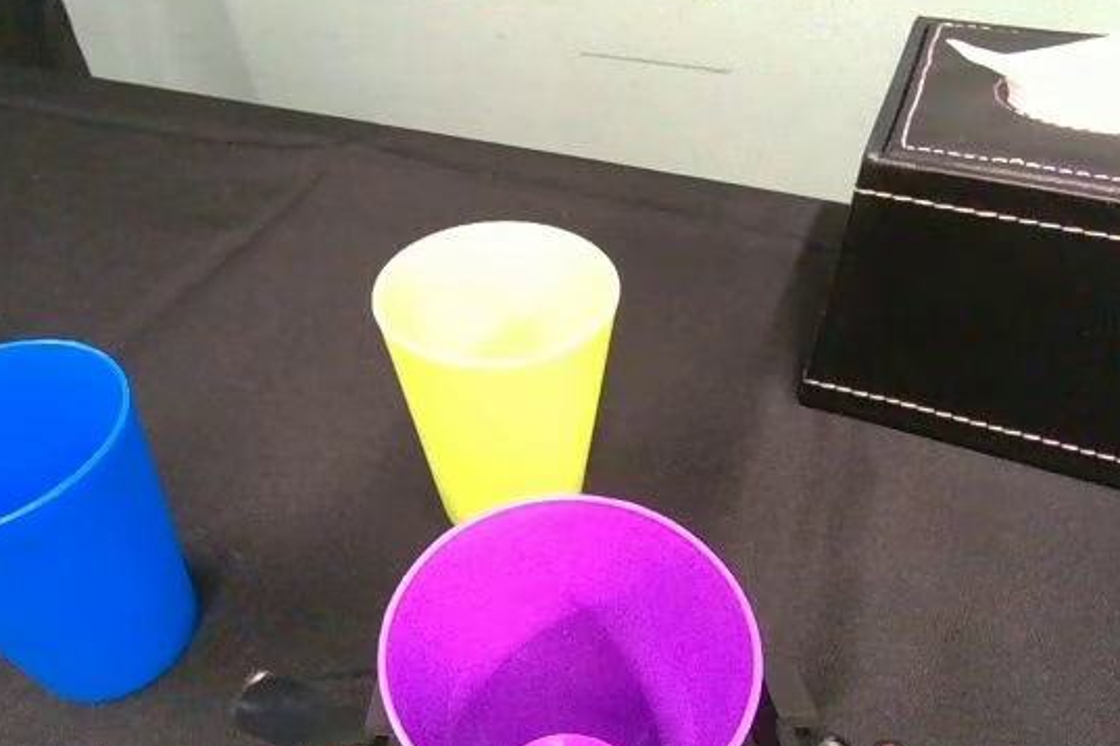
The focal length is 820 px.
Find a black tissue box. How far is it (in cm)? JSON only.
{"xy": [1027, 263], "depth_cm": 22.8}
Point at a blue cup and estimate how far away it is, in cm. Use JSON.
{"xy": [15, 515], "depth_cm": 16.0}
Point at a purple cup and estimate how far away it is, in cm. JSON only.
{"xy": [566, 657], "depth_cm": 18.1}
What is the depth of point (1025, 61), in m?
0.260
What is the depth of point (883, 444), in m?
0.281
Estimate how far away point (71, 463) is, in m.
0.222
